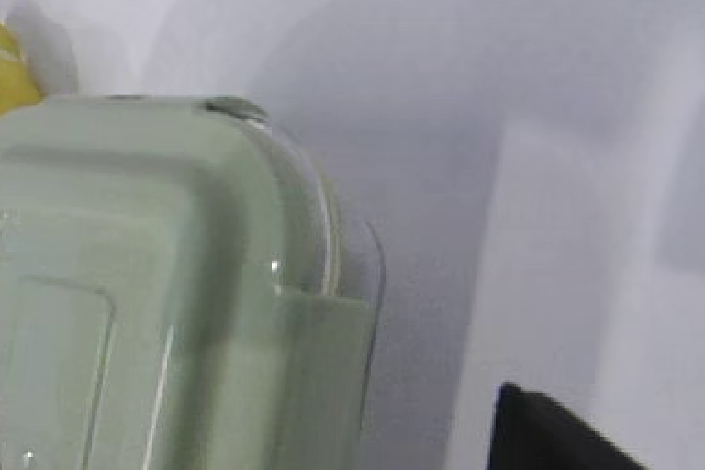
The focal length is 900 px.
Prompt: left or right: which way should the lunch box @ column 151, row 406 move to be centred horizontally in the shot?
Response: right

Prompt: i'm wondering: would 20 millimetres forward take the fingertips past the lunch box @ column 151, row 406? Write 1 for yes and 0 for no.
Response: 0

